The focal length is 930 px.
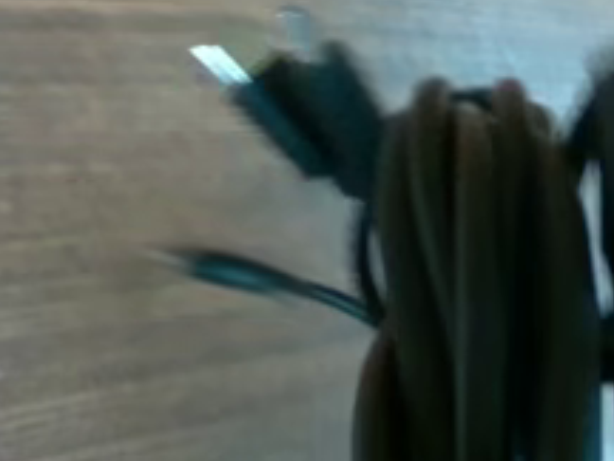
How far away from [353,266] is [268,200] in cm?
2.7

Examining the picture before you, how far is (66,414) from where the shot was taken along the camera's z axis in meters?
0.209

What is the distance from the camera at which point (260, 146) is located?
21.7 cm

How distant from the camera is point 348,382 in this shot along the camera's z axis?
23.7cm

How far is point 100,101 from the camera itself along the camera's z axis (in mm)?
200

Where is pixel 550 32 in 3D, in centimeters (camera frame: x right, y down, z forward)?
(6.7, -5.4, 24.4)

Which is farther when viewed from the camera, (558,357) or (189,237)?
(189,237)

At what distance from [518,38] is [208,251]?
0.323 ft

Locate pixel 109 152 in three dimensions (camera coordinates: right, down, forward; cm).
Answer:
(-4.0, -1.7, 20.3)

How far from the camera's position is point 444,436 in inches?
2.86

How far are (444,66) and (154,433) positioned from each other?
0.361ft

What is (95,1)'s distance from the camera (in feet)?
0.642

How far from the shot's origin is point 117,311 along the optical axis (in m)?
0.210

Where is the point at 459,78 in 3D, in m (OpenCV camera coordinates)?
(0.039, -0.039, 0.234)

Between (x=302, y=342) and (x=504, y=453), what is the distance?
159 mm

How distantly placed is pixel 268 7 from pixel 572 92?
93 mm

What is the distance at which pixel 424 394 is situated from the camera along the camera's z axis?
74 millimetres

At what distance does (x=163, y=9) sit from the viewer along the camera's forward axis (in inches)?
7.93
